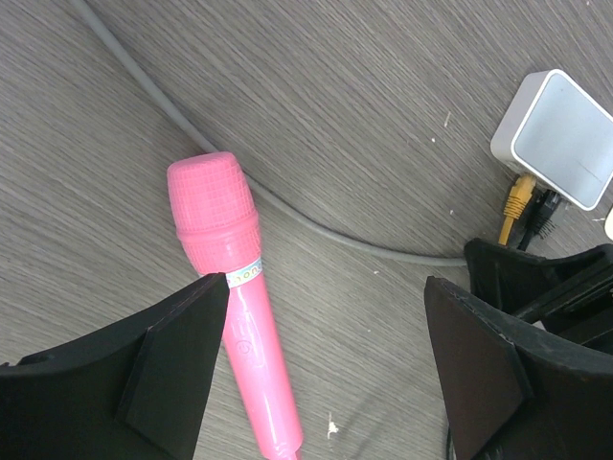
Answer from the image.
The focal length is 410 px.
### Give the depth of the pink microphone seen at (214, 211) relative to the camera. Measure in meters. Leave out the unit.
0.213

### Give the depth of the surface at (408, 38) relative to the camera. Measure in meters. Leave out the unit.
0.265

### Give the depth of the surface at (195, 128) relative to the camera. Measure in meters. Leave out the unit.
0.241

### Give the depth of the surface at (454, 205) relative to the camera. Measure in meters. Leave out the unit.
0.302

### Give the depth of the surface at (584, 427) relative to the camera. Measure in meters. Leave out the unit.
0.055

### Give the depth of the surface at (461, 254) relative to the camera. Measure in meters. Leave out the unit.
0.314

